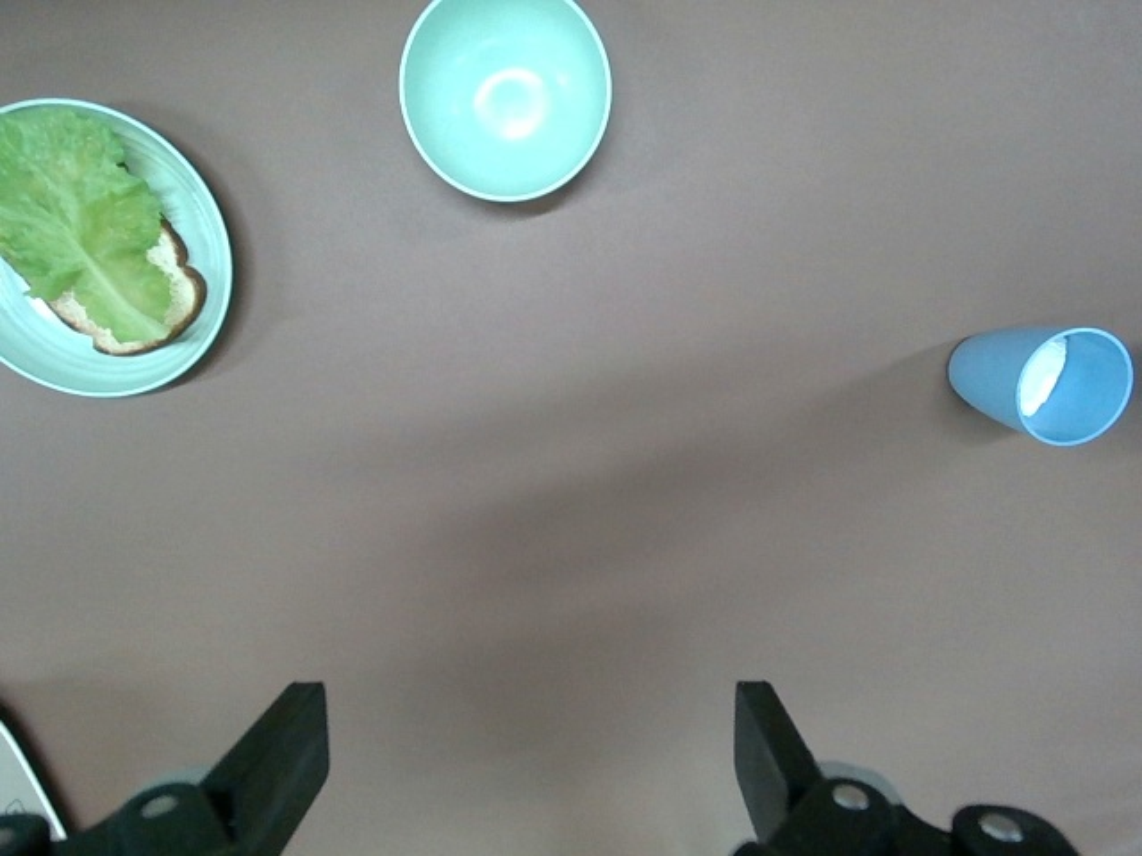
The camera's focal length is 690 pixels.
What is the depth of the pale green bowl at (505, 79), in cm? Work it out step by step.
Real size ≈ 13.6 cm
Edges: (400, 100), (611, 100)
Size in the image = 611 − 400 = 211 px
Distance from the camera = focal length × real size ÷ size in the image = 690 × 13.6 ÷ 211 = 44.5 cm
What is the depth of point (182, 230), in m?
0.492
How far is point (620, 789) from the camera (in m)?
0.622
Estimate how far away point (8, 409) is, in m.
0.520
